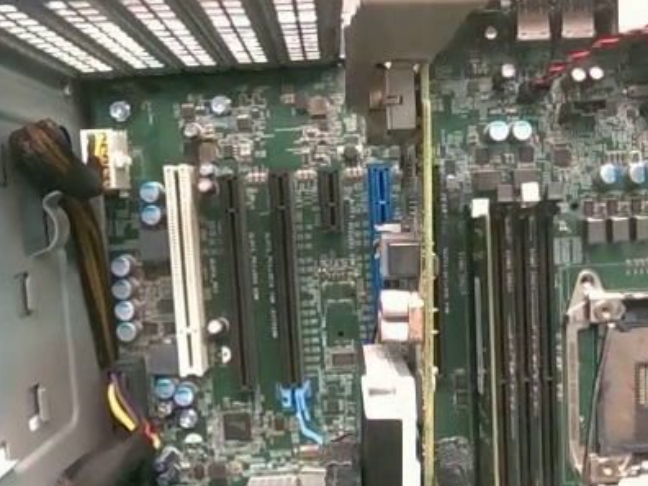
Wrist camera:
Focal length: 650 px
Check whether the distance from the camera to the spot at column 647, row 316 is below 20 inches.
yes
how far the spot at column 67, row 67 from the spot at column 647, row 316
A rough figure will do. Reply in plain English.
Roughly 10 inches in a straight line.
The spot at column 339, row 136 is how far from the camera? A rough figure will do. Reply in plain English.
Approximately 11 inches.
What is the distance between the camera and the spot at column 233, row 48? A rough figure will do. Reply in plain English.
Approximately 9 inches.
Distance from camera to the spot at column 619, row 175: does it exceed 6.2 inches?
yes
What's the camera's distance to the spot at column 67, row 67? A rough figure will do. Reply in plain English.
About 10 inches from the camera.
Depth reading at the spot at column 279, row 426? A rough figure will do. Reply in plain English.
I'd say 11 inches.
